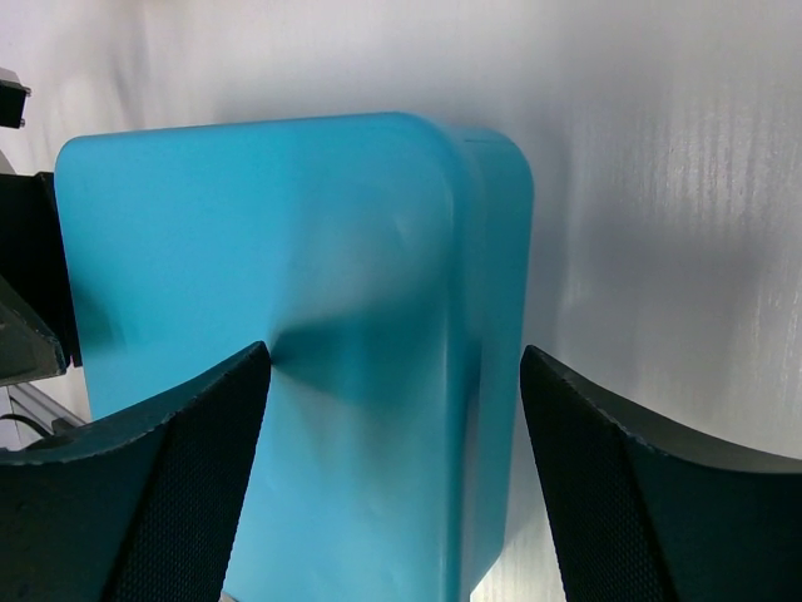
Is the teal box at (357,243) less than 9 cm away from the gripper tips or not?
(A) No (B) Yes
B
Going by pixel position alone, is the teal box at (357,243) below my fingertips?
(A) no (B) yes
A
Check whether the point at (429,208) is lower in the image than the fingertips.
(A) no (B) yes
A
